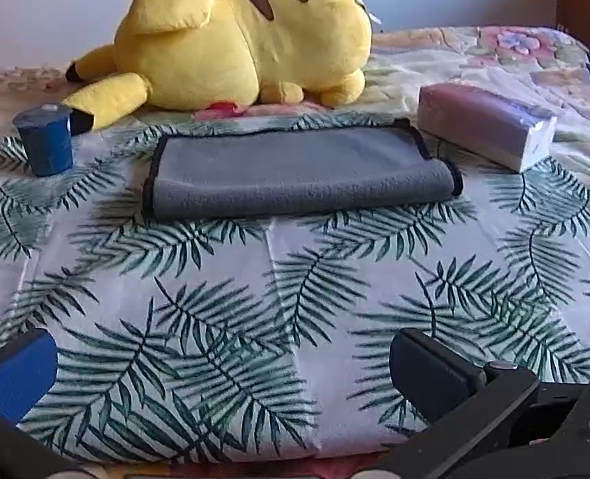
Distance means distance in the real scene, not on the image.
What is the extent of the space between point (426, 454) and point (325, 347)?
0.258 m

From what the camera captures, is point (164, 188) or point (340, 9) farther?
point (340, 9)

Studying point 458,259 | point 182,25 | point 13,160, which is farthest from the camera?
point 182,25

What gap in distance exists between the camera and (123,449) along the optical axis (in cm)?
25.1

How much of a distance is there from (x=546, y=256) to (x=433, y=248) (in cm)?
10.4

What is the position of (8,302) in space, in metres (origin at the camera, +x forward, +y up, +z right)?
(0.346, -0.050, -0.214)

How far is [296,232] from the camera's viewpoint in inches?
17.05

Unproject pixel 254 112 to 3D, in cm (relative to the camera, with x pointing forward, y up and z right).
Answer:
(69.8, 17.4, -5.3)

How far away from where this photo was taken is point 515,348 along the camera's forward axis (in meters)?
0.314

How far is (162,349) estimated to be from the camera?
0.319 m

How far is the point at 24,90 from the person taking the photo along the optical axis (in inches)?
31.20

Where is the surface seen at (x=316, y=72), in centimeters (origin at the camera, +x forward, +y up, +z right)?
(72.4, 24.0, 3.5)

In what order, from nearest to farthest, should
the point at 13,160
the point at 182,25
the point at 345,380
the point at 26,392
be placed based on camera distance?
the point at 26,392 < the point at 345,380 < the point at 13,160 < the point at 182,25

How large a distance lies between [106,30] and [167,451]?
1652 millimetres

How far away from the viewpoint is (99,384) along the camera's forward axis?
0.290m

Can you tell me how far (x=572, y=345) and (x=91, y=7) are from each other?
5.589ft

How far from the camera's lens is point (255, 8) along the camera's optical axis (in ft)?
2.261

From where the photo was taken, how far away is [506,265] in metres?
0.397

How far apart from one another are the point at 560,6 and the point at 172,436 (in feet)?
6.724

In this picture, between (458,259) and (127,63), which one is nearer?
(458,259)

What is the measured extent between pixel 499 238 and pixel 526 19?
67.13 inches

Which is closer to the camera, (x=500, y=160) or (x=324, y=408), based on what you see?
(x=324, y=408)

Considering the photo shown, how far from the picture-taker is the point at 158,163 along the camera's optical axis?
0.509 m
